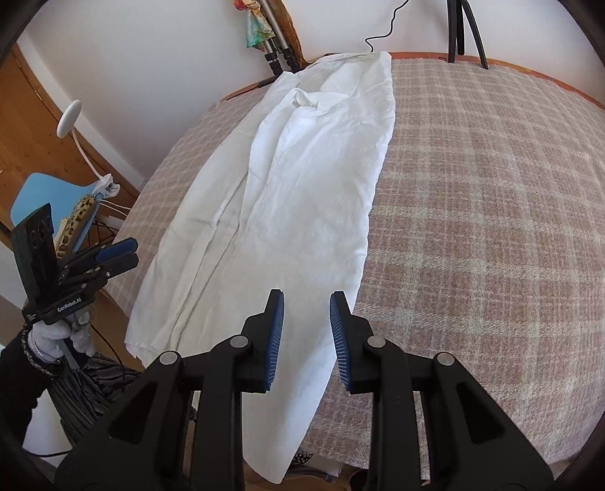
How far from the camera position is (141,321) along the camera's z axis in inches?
7.77

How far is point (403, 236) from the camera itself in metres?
0.153

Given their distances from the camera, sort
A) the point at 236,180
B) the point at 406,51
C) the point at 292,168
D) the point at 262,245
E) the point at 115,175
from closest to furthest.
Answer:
the point at 262,245 → the point at 292,168 → the point at 236,180 → the point at 406,51 → the point at 115,175

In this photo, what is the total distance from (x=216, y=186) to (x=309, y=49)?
451mm

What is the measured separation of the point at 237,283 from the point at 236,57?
650mm

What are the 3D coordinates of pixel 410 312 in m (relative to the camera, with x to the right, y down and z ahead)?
(0.064, 0.044, 0.125)

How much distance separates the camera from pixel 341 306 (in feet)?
0.335

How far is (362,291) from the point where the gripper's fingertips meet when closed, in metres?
0.039

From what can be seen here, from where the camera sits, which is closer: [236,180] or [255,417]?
[255,417]

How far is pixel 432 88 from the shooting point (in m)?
0.239

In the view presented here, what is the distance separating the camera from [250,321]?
0.301 ft

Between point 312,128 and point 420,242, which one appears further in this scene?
point 312,128

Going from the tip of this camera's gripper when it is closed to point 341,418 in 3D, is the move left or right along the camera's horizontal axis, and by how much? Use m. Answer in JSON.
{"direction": "right", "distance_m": 0.021}

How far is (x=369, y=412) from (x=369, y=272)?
0.090m

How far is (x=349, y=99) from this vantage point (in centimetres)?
25.1

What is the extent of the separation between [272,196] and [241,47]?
56.4 centimetres

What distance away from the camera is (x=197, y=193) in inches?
10.47

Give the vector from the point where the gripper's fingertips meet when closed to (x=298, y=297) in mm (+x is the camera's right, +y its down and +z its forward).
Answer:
(-5, 3, 25)

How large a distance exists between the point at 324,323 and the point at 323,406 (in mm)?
54

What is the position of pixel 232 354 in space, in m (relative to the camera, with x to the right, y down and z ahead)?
(-0.024, 0.039, 0.069)

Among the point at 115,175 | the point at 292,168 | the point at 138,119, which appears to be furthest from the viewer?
the point at 115,175

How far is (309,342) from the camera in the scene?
0.135 meters

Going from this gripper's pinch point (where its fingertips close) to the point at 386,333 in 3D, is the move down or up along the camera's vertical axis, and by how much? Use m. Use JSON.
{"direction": "down", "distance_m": 0.020}

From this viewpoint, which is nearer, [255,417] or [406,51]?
[255,417]

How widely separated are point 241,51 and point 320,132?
1.683 ft

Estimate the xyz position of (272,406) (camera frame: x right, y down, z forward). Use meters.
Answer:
(-0.020, 0.107, 0.120)

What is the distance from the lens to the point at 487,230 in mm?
127
